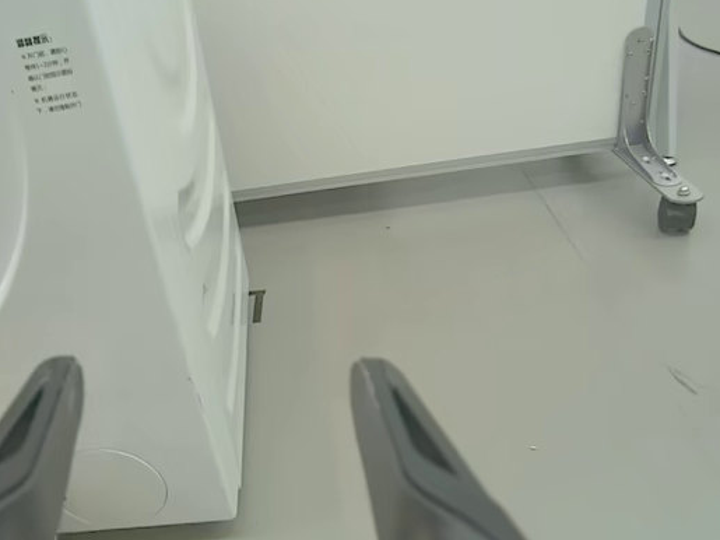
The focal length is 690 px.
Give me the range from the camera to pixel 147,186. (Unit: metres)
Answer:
0.444 metres
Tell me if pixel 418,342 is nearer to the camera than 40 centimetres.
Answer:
nope
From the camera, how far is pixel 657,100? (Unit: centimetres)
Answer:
104.6 centimetres
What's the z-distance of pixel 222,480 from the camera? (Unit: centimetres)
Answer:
56.5 centimetres
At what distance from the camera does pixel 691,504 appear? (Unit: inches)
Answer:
24.1 inches
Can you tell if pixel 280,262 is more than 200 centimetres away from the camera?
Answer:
nope
